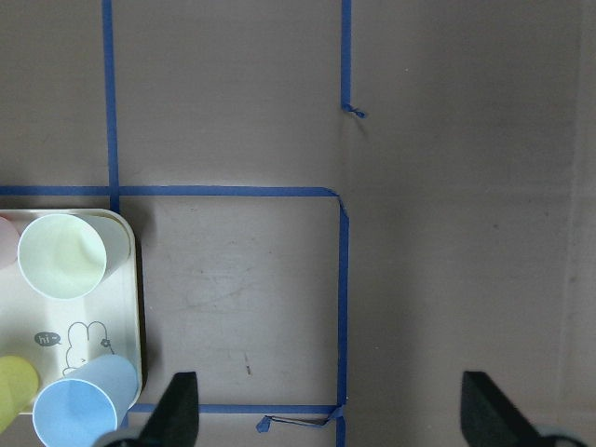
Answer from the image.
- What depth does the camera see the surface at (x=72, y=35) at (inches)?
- 17.0 inches.
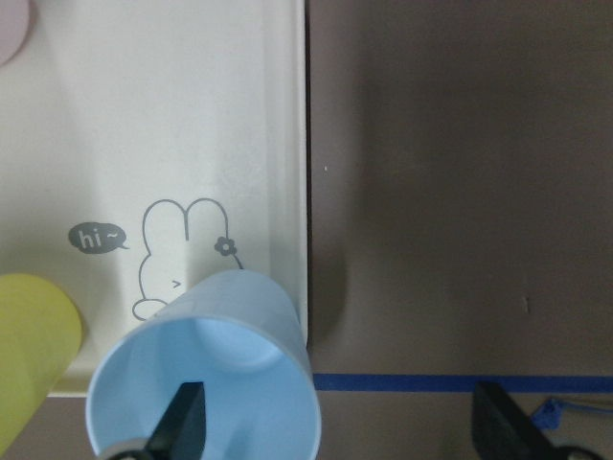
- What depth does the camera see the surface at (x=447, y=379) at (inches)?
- 9.3 inches.
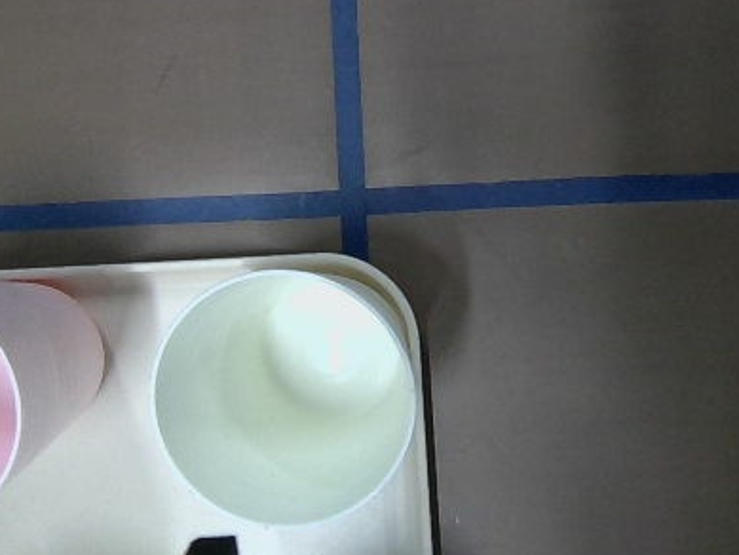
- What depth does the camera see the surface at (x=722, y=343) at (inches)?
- 12.7 inches.
